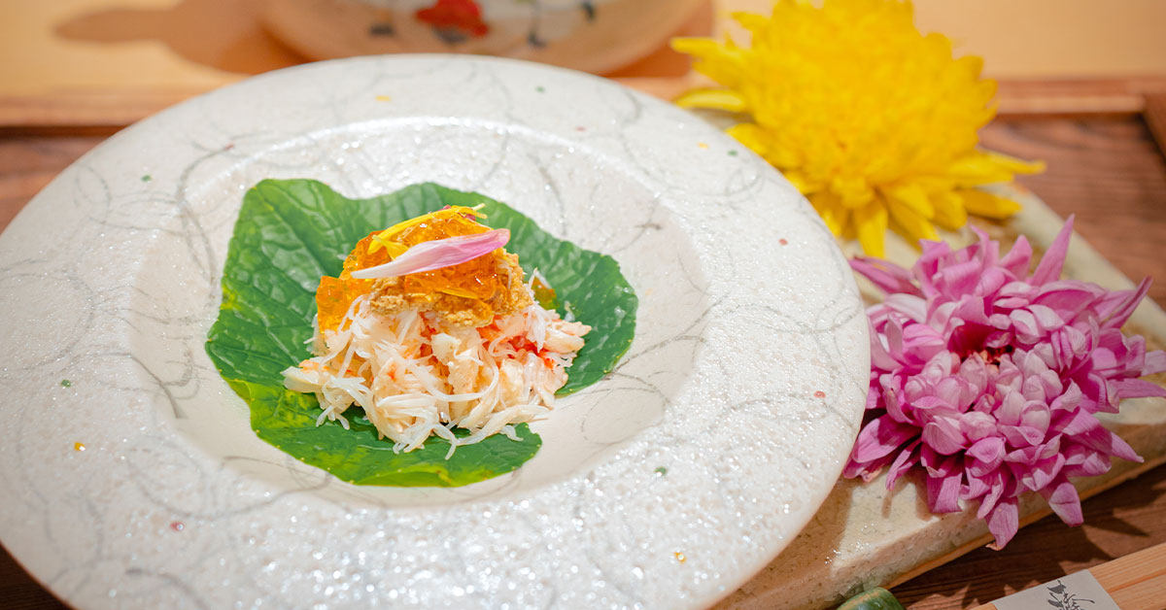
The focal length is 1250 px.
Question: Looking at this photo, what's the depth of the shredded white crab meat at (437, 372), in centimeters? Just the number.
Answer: 30.9

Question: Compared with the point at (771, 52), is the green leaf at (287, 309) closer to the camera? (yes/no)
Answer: Yes

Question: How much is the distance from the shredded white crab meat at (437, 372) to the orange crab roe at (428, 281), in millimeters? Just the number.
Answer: 23

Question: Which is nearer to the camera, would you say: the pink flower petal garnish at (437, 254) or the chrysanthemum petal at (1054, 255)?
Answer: pink flower petal garnish

